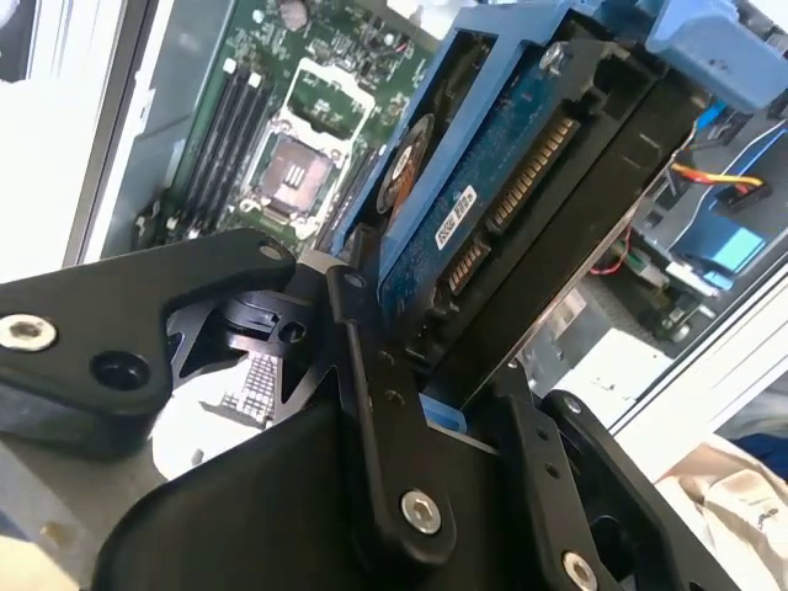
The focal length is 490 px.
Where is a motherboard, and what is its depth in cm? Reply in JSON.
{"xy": [313, 80], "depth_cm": 39.7}
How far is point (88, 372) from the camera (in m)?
0.064
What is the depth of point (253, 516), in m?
0.062
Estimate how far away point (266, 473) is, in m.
0.069
